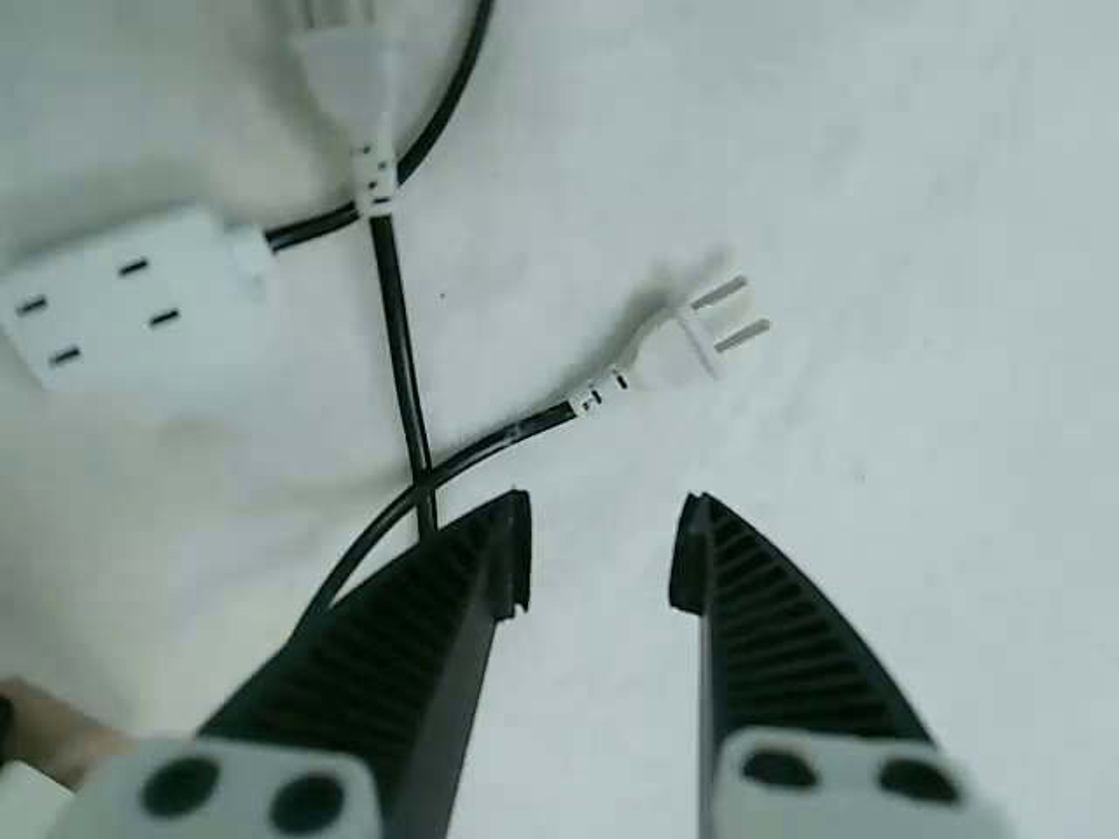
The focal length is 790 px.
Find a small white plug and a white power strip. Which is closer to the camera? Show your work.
Small white plug: pixel (682, 345), depth ≈ 20.7 cm
White power strip: pixel (137, 305), depth ≈ 18.2 cm
Depths: 18.2 < 20.7
Closer to the camera: white power strip
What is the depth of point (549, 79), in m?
0.183
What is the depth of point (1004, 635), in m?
0.250
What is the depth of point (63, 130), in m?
0.172
